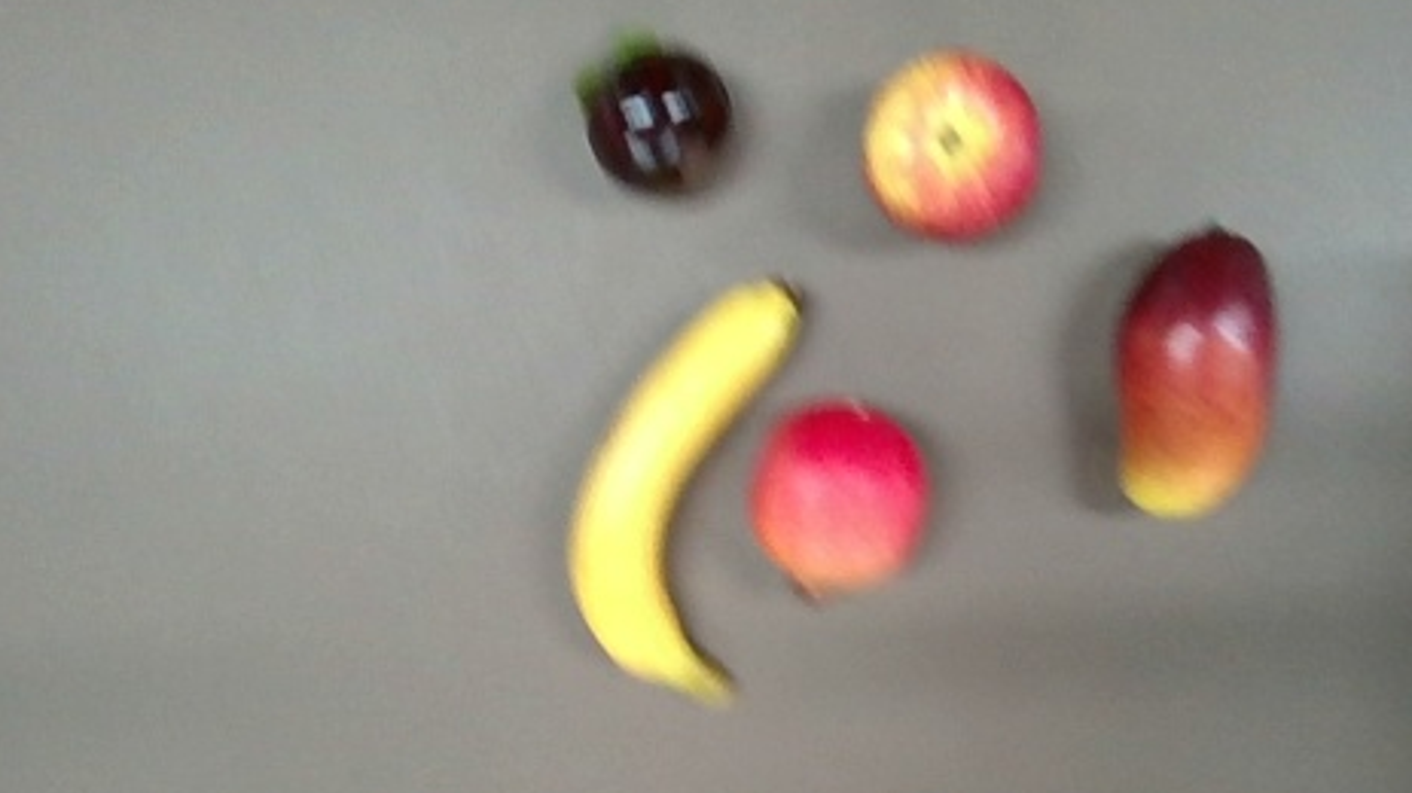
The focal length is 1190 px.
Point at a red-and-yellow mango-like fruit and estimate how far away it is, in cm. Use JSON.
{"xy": [1200, 324], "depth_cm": 48.0}
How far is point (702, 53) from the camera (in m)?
0.514
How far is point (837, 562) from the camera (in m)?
0.489
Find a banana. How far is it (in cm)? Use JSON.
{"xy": [736, 340], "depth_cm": 50.3}
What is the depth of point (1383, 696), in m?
0.571
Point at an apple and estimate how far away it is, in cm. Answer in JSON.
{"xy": [956, 126], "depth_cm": 45.3}
